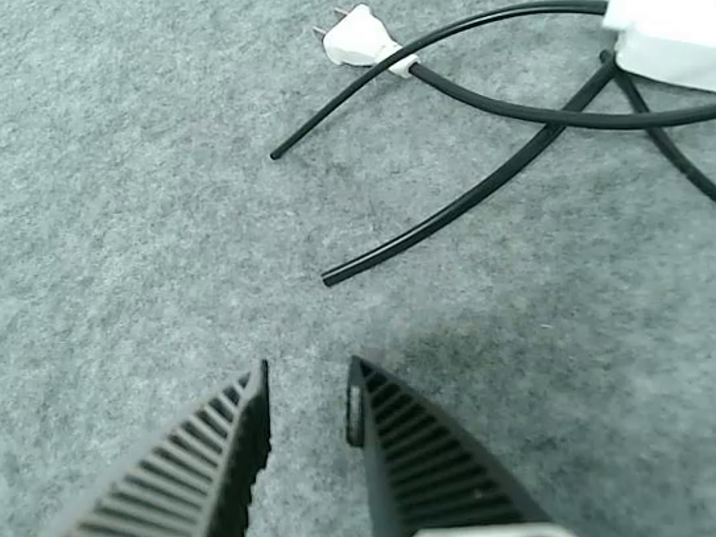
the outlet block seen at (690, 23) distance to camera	17 cm
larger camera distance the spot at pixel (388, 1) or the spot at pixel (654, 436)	The spot at pixel (388, 1)
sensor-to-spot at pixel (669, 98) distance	18 cm
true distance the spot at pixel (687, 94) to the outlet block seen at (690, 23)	2 cm
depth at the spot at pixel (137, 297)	20 cm
